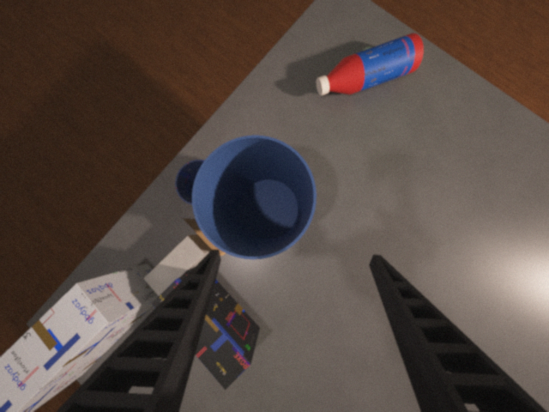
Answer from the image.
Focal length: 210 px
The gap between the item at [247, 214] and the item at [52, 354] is 17.8 centimeters.
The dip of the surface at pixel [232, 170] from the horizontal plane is 89°.
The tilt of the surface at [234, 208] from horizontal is 87°.
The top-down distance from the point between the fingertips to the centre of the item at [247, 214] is 6.3 centimeters.
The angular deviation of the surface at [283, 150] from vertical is 1°.
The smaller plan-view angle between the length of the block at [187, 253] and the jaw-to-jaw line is 46°.
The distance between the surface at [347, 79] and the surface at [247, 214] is 29.9 centimeters.
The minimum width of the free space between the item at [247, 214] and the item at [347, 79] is 17.2 centimeters.
